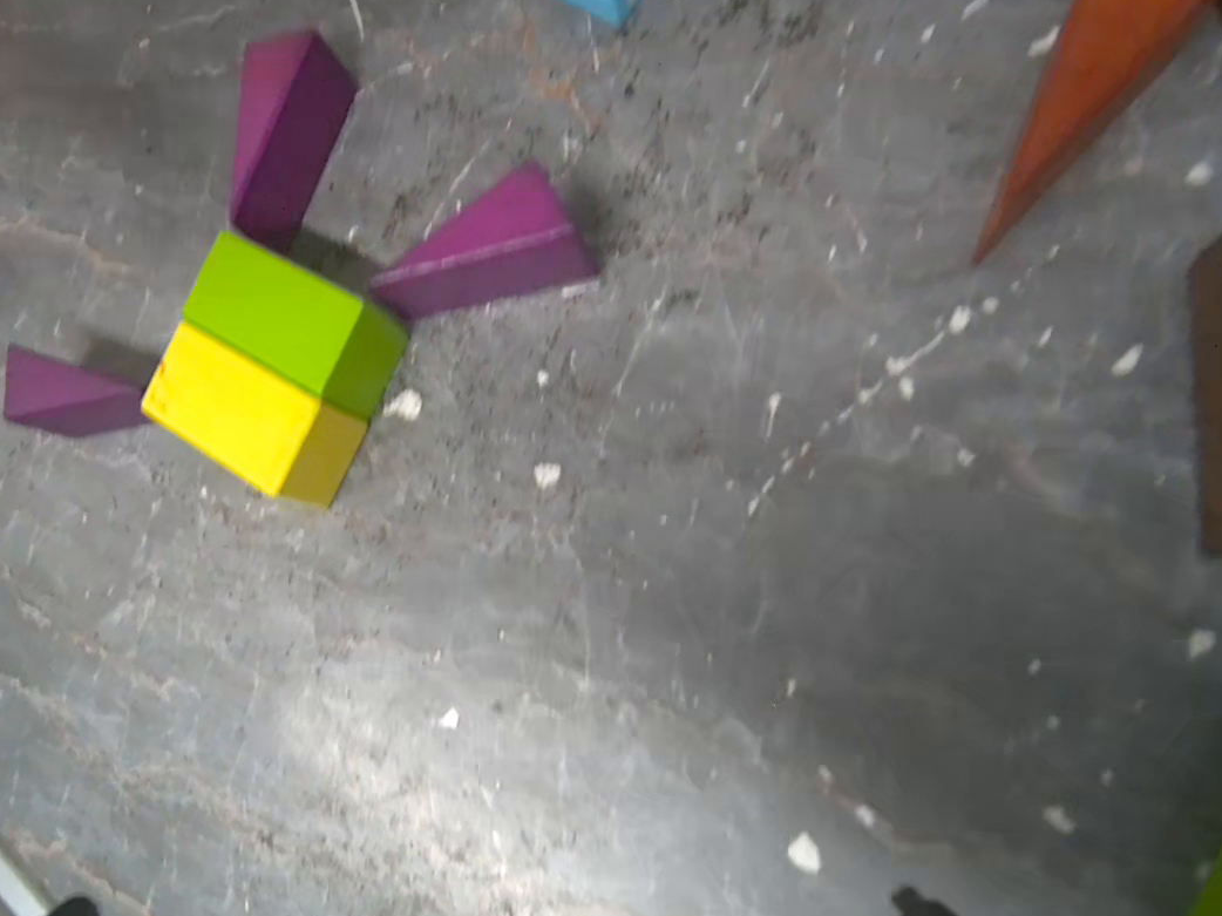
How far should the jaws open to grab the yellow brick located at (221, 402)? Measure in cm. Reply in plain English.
The yellow brick located at (221, 402): about 3.0 centimetres.
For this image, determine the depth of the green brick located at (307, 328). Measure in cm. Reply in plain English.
Roughly 22.9 centimetres from the viewpoint.
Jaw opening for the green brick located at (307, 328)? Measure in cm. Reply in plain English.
2.9 centimetres, roughly.
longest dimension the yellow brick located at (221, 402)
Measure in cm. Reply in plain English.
Estimated 6.4 centimetres.
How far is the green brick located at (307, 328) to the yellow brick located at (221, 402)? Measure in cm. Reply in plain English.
Close to 3.4 centimetres.
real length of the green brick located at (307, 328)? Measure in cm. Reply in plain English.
6.5 centimetres.
